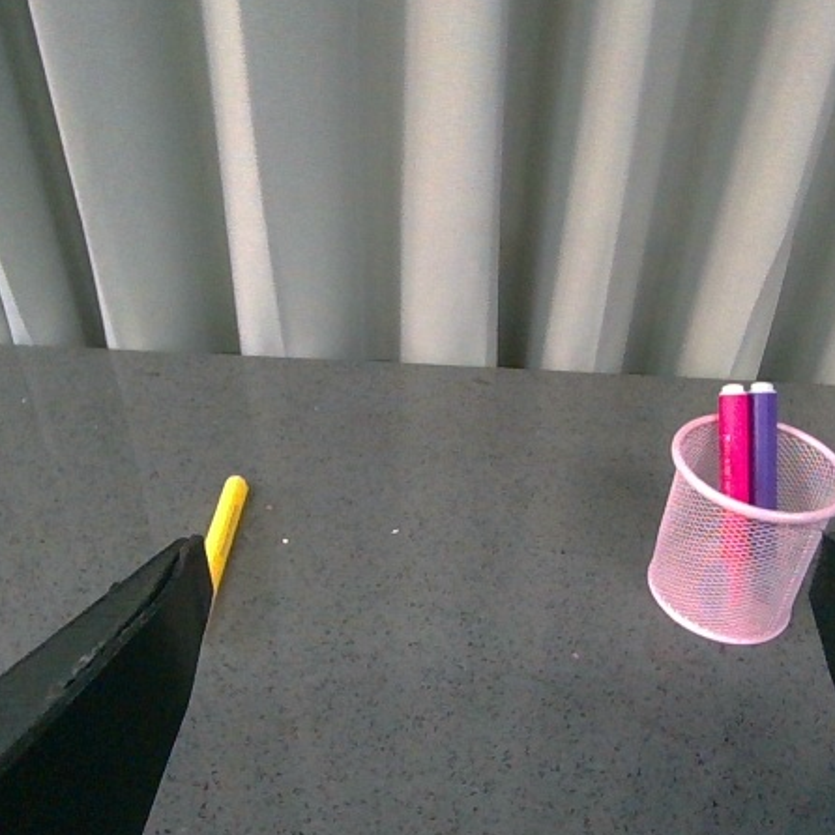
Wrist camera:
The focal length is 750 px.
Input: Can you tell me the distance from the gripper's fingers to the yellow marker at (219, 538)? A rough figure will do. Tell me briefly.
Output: Looks like 38 cm.
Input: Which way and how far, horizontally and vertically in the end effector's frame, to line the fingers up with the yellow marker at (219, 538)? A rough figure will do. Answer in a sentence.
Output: Shift 14 cm left and 22 cm down.
